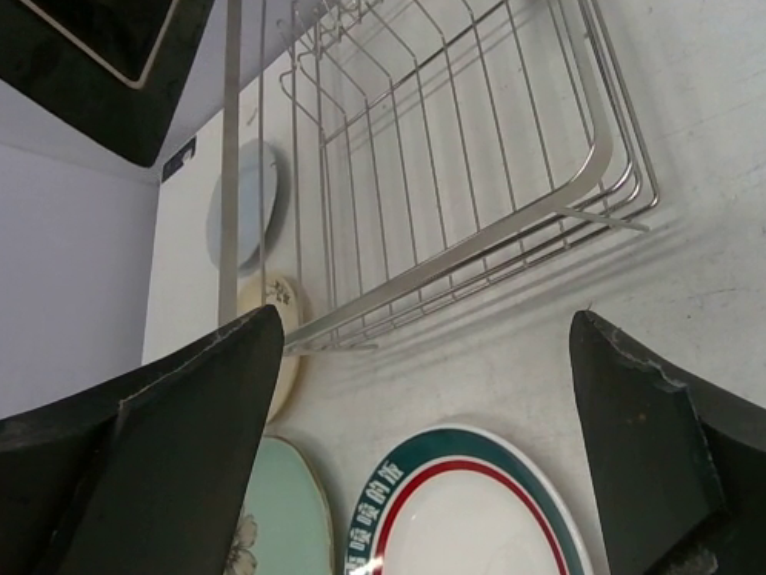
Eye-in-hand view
Toward which side of the frame must the dish rack at (454, 122) be moved to get to the cream plate at (293, 306)? Say left or right.
Options: left | right
left
Compared with the dish rack at (454, 122), is the cream plate at (293, 306) down or up in the picture?
Options: down | up
down
Would a 20 in advance along the gripper axis move the fingertips beyond the level of the dish rack at (454, 122)?
Options: Yes | No
Yes
